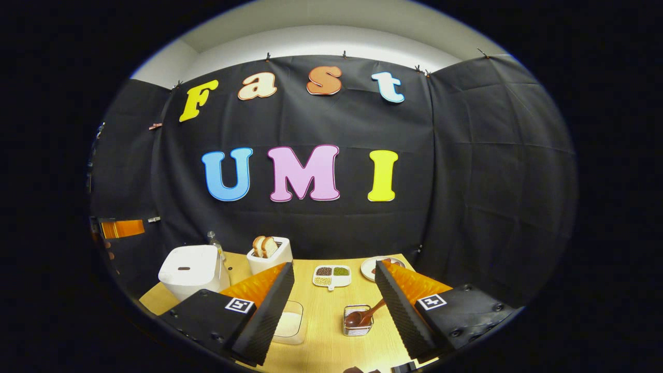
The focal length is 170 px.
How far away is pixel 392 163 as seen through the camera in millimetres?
872

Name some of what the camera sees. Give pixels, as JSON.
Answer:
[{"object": "chopstick holder", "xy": [357, 327]}]

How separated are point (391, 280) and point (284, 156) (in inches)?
30.46

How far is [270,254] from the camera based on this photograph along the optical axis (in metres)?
0.547

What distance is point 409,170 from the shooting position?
34.99 inches

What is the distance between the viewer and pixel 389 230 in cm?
91.9

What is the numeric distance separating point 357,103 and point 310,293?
1.071 meters

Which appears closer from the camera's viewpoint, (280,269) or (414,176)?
(280,269)

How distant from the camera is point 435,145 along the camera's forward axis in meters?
0.877

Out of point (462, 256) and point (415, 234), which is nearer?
point (462, 256)

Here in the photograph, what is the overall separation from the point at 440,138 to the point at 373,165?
506 mm

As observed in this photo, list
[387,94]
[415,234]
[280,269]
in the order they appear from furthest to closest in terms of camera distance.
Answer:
[415,234]
[387,94]
[280,269]

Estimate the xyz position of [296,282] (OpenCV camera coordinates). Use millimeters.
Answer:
(-152, 427, 576)

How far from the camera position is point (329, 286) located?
54.1 centimetres

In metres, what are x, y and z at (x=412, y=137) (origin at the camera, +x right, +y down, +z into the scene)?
(0.479, -0.366, 0.869)

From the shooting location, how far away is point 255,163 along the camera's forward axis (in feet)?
2.457

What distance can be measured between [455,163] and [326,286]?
0.961 meters

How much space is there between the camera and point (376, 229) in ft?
2.971
